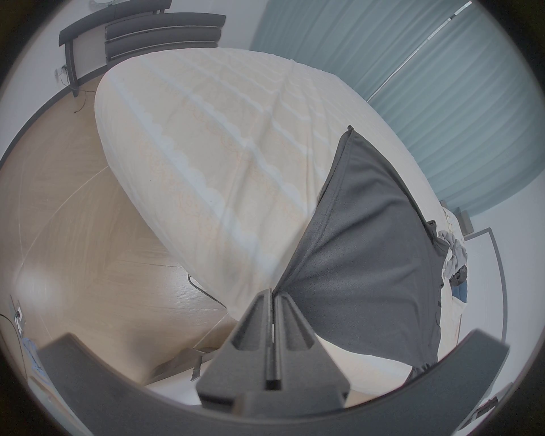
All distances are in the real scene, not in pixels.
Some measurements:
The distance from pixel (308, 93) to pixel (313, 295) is 17.8 inches.
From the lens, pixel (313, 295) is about 5.2 inches away.
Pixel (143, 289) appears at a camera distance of 14.2 inches.
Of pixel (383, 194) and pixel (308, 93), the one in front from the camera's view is pixel (383, 194).
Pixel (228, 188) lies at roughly 5.3 inches from the camera.
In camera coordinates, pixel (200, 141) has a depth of 5.5 inches.
